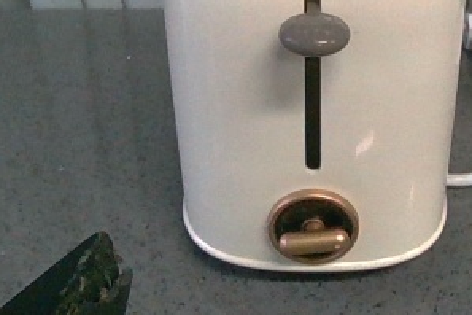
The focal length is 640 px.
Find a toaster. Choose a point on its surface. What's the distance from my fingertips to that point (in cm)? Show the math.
Where the fingertips would meet: pixel (371, 241), depth ≈ 10.2 cm
Toaster: pixel (313, 26), depth ≈ 21.1 cm
Ahead = object depth − fingertip depth = 21.1 − 10.2 = 10.9 cm
Right of the fingertips ≈ -1.0 cm
Down from the fingertips ≈ -4.8 cm
Distance = √(ahead² + right² + down²) = √(10.9² + (-1.0)² + (-4.8)²) = 12.0 cm
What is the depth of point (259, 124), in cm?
25.0
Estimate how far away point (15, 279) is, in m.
0.30
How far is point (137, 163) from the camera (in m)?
0.39
